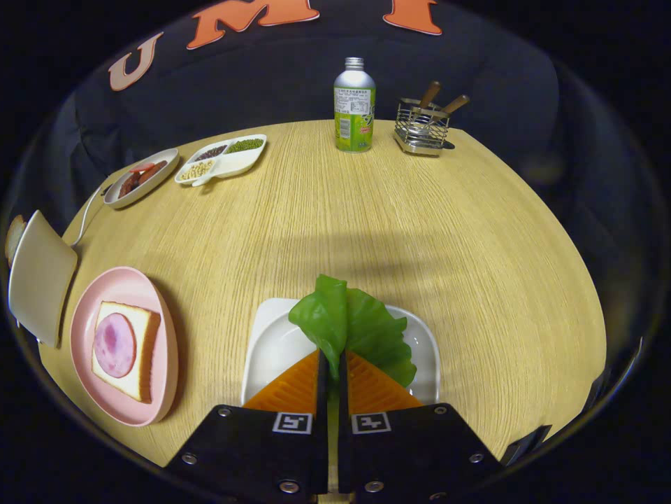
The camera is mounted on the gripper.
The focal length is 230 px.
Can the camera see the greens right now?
yes
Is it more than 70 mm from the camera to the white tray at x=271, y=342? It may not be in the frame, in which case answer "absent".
yes
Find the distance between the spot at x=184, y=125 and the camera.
501 mm
